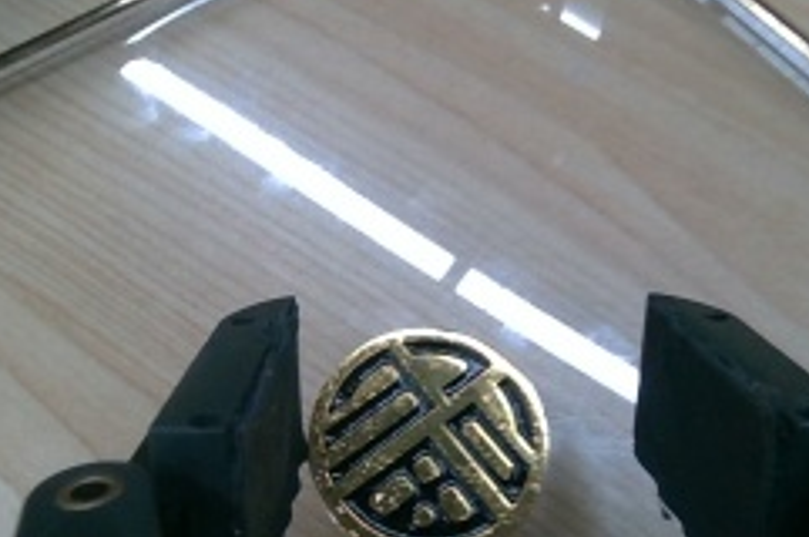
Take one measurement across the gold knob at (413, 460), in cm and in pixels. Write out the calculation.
Real span ≈ 2.9 cm
Opposite edges: (353, 536), (496, 357)
Span in pixels = √((496 - 353)² + (536 - 357)²) = 229 px
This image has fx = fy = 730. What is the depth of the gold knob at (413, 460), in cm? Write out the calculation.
Distance from the camera = focal length · real span / span in pixels = 730 · 2.9 / 229 = 9.2 cm
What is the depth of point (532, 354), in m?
0.136
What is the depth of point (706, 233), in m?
0.148
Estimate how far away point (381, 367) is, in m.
0.096
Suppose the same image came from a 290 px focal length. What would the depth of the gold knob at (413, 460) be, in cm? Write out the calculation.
Distance from the camera = focal length · real span / span in pixels = 290 · 2.9 / 229 = 3.7 cm
